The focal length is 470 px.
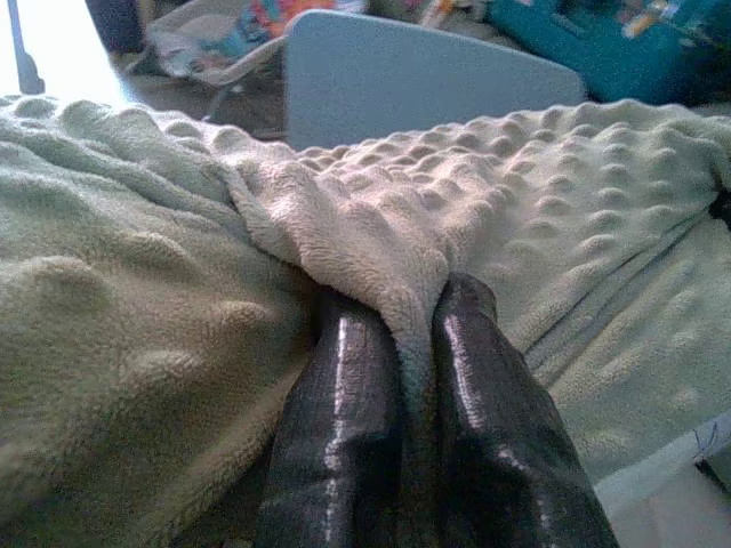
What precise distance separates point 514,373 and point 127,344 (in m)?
0.054

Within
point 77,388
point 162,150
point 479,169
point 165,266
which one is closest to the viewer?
point 77,388

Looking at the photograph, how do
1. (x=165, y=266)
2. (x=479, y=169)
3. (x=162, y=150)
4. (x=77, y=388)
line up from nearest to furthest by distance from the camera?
(x=77, y=388)
(x=165, y=266)
(x=162, y=150)
(x=479, y=169)

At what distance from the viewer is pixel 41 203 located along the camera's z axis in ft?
0.244

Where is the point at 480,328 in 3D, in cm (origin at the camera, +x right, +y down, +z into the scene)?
(1.7, 0.8, 7.2)

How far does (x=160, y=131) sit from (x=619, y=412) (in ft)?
0.420

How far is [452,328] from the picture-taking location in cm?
7.3

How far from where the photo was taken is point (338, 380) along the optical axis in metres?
0.063

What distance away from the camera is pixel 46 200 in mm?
75

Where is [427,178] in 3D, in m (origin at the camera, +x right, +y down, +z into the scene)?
(0.018, -0.030, 0.144)

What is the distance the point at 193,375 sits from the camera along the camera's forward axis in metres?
0.068

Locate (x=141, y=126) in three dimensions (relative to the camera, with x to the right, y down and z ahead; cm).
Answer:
(-5.8, -3.7, 11.6)

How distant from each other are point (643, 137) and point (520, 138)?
0.142 ft

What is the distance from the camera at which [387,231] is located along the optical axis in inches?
3.67

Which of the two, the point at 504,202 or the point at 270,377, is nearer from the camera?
the point at 270,377

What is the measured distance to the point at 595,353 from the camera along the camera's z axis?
0.105m

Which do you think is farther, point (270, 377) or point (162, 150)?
point (162, 150)

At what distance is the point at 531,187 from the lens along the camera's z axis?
0.145 metres

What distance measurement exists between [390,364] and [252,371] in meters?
0.026

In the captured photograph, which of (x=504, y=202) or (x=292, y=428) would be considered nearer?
(x=292, y=428)

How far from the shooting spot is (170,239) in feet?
0.283

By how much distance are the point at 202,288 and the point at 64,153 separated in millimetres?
47

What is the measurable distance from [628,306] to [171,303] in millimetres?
105
